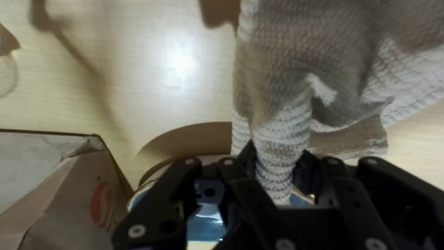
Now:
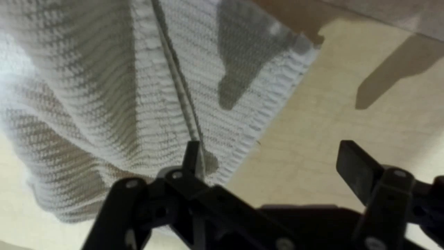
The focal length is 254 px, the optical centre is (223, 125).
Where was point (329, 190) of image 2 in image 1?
out of view
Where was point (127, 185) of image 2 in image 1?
on the gripper
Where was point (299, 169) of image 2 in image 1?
out of view
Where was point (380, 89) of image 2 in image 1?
out of view
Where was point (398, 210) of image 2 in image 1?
on the gripper
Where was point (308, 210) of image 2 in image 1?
on the gripper
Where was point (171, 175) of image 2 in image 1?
on the gripper
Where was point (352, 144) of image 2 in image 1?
on the gripper
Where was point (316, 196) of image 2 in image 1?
out of view
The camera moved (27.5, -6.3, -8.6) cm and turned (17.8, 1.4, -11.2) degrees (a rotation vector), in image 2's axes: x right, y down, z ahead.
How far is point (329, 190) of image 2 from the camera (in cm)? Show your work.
Match in image 1: out of view, so can't triangulate
Depth ≈ 22.0 cm
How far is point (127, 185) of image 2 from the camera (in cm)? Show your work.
Match in image 1: it moves with the camera, so can't triangulate
Depth ≈ 10.5 cm
